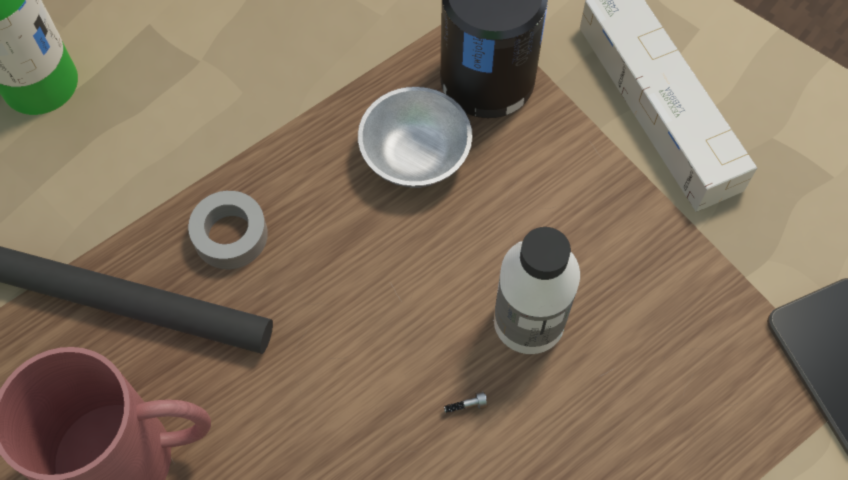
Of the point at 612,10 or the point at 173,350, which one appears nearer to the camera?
the point at 173,350

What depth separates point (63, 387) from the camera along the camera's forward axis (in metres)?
0.689

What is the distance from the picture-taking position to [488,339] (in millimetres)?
766

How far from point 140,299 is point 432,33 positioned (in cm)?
31.4

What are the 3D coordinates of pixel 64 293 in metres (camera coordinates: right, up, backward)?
(-0.250, -0.037, -0.760)

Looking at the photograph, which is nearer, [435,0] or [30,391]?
[30,391]

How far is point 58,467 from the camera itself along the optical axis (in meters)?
0.724

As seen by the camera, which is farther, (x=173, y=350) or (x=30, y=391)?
(x=173, y=350)

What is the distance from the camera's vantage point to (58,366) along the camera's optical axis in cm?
66.1

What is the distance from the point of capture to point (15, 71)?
2.599ft

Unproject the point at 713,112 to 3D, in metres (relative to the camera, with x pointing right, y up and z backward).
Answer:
(0.212, 0.093, -0.801)

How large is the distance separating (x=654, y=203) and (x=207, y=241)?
328mm

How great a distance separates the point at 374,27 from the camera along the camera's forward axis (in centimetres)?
87.9

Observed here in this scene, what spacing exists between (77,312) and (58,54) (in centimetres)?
19.5

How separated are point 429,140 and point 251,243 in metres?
0.158

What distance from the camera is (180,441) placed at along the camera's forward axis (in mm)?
705

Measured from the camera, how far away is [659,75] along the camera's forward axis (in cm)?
81.4
